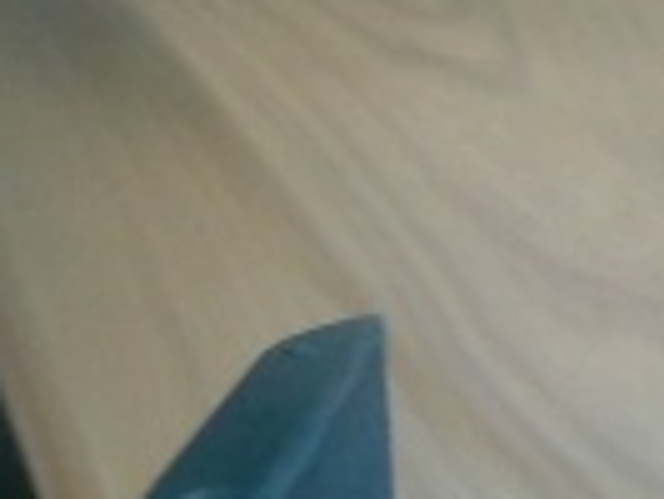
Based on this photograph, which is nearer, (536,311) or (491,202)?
(536,311)

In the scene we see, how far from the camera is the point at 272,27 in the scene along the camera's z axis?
32.7cm

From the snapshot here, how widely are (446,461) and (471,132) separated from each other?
0.097m

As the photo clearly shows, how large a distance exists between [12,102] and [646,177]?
0.173 m

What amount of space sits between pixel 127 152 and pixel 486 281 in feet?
0.346

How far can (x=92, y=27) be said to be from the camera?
0.340 metres

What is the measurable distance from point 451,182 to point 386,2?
0.078m

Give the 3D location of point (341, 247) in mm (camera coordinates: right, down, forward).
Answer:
(3, 0, 265)

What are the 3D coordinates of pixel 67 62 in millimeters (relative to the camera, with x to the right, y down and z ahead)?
(-70, -51, 331)

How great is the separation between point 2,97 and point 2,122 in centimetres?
1.1

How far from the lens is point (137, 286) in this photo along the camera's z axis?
27.0cm

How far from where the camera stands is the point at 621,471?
0.210 m

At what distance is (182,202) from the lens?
0.938 ft

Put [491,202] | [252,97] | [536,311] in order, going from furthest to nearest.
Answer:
[252,97] → [491,202] → [536,311]

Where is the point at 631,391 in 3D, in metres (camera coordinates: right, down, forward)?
(0.063, 0.030, 0.221)

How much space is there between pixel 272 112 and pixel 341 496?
224 millimetres

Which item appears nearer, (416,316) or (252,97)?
(416,316)

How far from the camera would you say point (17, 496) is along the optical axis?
235 millimetres

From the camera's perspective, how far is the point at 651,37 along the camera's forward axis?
0.295m

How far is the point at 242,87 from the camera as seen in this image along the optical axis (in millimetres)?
311

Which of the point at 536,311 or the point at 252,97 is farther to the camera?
the point at 252,97

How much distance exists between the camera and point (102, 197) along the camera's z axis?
29.2 cm

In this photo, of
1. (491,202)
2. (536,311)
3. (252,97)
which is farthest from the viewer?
(252,97)
